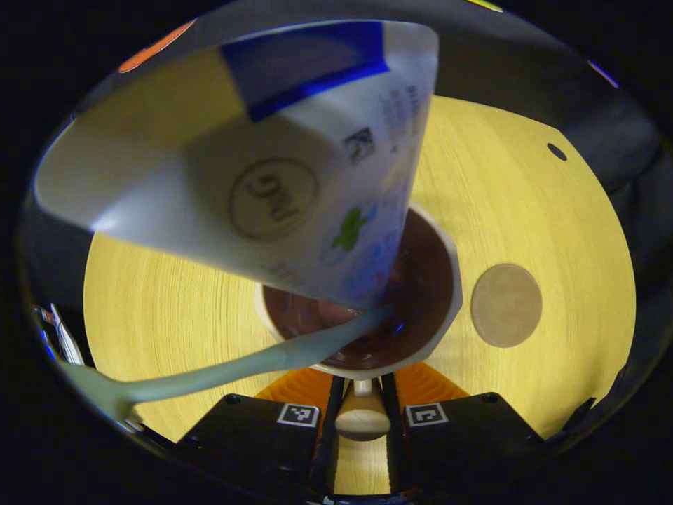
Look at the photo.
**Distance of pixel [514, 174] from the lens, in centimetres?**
24.7

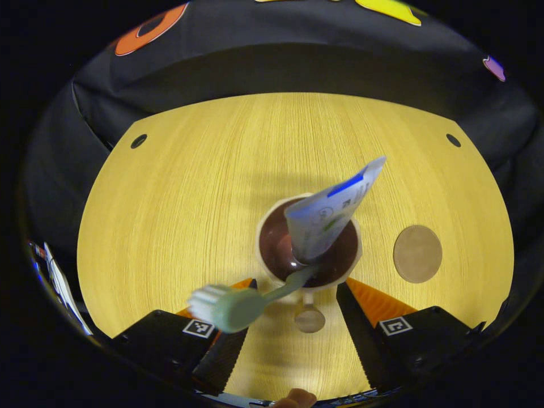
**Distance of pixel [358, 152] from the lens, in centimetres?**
26.4

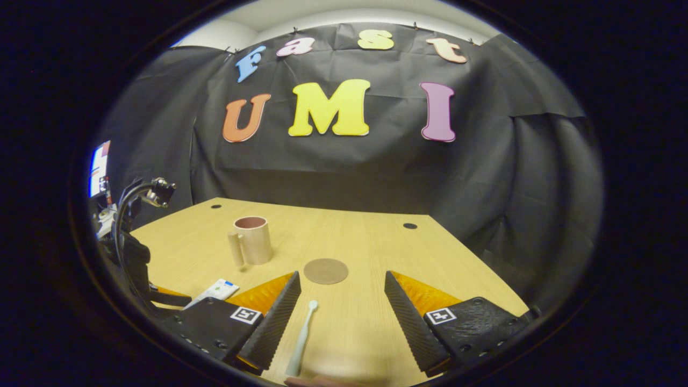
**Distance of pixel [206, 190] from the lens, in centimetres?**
82.6

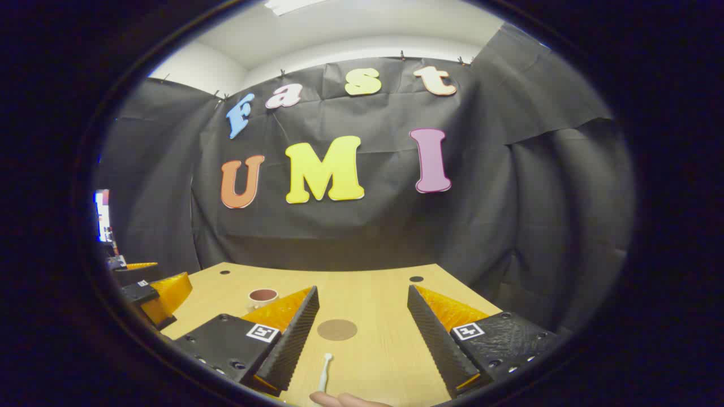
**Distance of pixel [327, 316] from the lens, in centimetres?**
41.9

